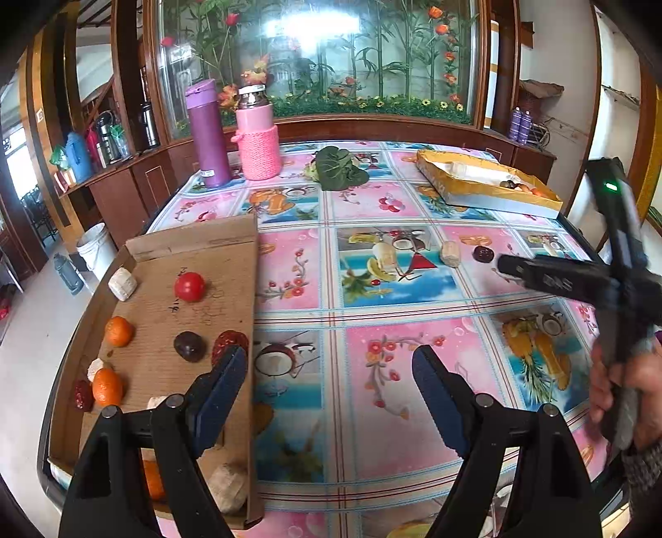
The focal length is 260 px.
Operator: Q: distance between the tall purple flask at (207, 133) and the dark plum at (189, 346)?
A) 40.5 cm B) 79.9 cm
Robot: A
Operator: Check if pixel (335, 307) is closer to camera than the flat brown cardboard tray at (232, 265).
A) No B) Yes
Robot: B
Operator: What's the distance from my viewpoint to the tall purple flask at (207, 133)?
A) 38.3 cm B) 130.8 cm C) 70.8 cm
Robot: A
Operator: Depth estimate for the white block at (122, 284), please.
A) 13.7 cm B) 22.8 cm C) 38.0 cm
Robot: B
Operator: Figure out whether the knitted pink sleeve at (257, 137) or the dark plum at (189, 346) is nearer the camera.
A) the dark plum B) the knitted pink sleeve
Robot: A
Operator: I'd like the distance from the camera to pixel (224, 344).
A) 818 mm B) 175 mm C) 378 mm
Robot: B
